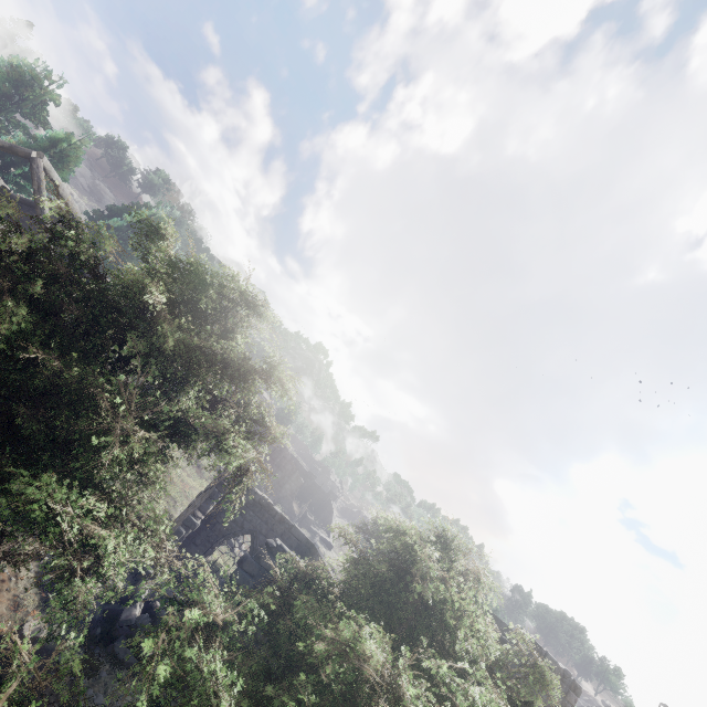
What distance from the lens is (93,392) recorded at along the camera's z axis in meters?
5.42

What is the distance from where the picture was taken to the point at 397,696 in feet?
10.7

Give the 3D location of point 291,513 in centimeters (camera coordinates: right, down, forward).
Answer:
(-811, 2073, 4591)

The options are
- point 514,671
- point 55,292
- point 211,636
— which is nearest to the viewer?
point 211,636

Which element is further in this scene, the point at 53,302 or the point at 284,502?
the point at 284,502

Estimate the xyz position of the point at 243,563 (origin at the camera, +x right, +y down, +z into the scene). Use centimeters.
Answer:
(-342, 654, 1099)

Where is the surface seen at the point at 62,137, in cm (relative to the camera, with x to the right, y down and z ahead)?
(-1903, -1412, 2311)

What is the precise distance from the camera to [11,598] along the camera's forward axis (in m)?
8.76

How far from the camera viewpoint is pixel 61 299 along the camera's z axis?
6.30 meters

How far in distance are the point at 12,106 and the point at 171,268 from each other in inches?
1336

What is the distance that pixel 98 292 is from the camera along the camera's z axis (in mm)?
7984

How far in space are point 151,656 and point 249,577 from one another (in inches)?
256

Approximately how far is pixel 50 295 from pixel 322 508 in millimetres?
56214

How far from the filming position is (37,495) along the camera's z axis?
4176 mm

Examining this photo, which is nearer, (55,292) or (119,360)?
(55,292)

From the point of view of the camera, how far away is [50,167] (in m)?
16.2

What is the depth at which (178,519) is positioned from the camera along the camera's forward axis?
1510cm

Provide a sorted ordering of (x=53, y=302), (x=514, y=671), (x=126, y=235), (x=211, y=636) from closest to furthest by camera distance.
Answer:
(x=211, y=636) < (x=53, y=302) < (x=514, y=671) < (x=126, y=235)

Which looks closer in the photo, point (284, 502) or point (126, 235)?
point (126, 235)

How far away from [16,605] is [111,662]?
279cm

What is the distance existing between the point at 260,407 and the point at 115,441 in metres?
4.81

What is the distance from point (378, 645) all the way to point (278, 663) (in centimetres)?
548

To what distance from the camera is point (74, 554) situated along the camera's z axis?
14.8 ft
